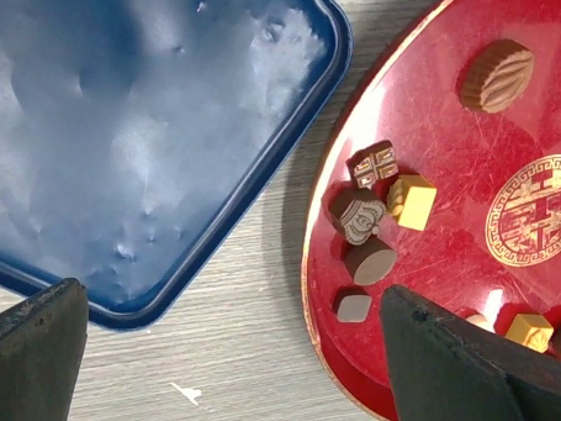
Operator: In the actual world, the blue lid @ x=38, y=112 is how far from point x=268, y=116? Use a full sentence.
Robot: Point x=268, y=116 lies at a distance from the blue lid @ x=38, y=112 of about 10.1 cm.
Operator: Along the viewing direction, how far away is point x=268, y=116? Use a full sentence.
Robot: Seen from the camera, point x=268, y=116 lies at a depth of 24.9 cm.
Operator: What distance separates point x=164, y=122 from the camera? Use a full sentence.
Robot: From the look of it, point x=164, y=122 is 23.6 cm from the camera.
